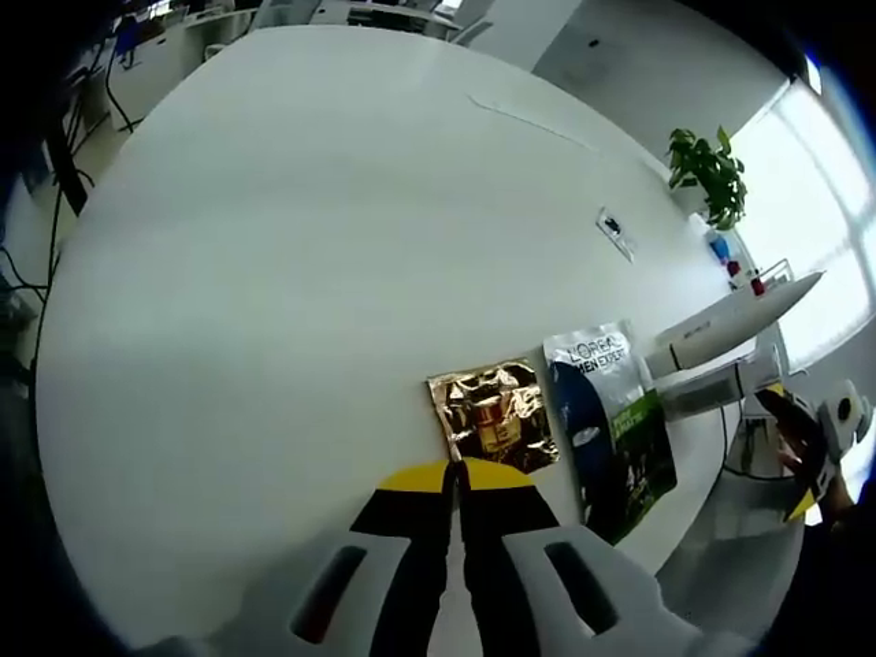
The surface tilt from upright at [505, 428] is 90 deg.
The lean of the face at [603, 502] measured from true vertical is 88 deg.
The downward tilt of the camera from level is 59 deg.
